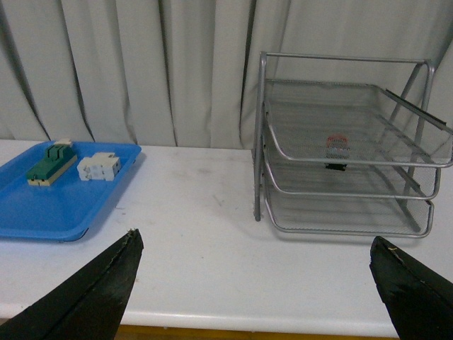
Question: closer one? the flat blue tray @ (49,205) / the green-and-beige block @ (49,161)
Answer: the flat blue tray

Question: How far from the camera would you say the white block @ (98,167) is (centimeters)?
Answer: around 58 cm

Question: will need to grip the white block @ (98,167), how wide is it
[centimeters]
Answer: around 8 cm

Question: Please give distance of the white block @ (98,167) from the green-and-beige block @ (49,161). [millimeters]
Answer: around 117 mm

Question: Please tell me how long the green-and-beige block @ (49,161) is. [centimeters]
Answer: around 12 cm

